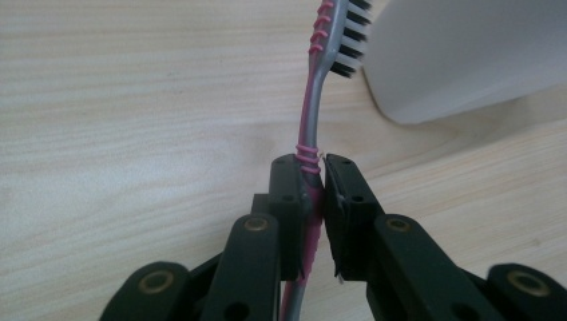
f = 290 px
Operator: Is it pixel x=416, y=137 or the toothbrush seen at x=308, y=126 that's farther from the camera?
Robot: Between pixel x=416, y=137 and the toothbrush seen at x=308, y=126, the object deeper in the scene is pixel x=416, y=137.
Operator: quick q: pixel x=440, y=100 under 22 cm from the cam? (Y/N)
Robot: Y
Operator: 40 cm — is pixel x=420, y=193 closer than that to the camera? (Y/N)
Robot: Y
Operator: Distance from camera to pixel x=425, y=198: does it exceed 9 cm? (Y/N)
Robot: Y
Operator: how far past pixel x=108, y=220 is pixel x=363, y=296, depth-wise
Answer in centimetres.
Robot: Pixel x=363, y=296 sits deeper in the scene than pixel x=108, y=220, by 2.5 cm.
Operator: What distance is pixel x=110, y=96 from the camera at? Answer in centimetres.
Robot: The scene depth at pixel x=110, y=96 is 14.9 cm.
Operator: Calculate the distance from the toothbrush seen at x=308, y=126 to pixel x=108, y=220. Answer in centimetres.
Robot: The estimated distance from pixel x=108, y=220 to the toothbrush seen at x=308, y=126 is 11.1 cm.
